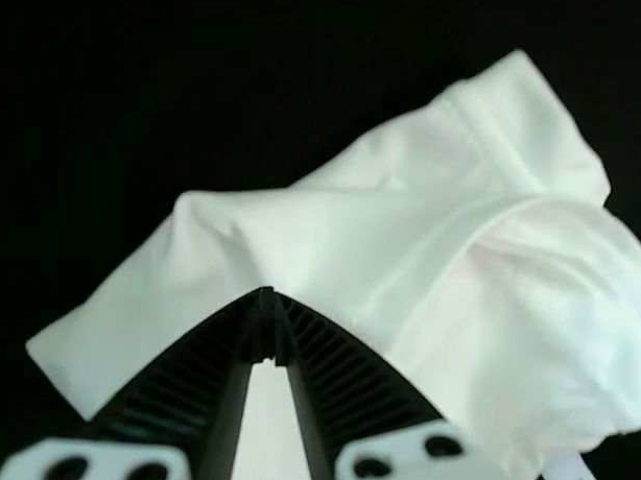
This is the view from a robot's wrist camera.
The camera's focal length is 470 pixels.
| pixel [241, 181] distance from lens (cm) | 15.6 |
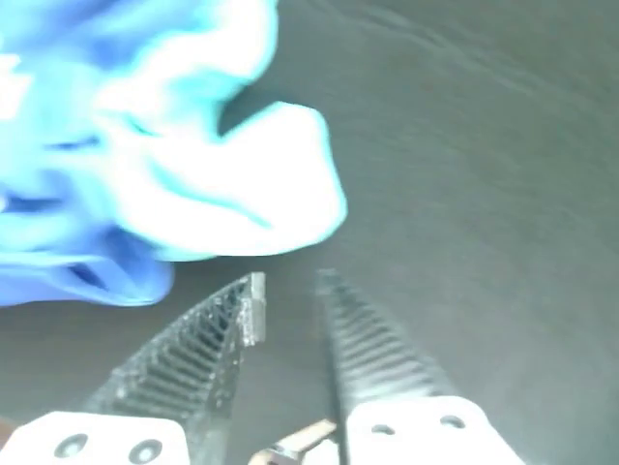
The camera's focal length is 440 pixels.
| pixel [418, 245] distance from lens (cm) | 25.0 |
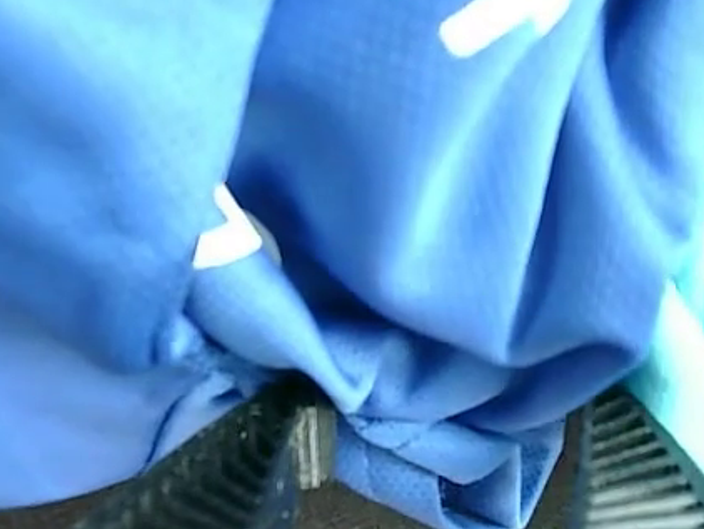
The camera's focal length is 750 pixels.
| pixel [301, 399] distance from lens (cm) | 12.2 |
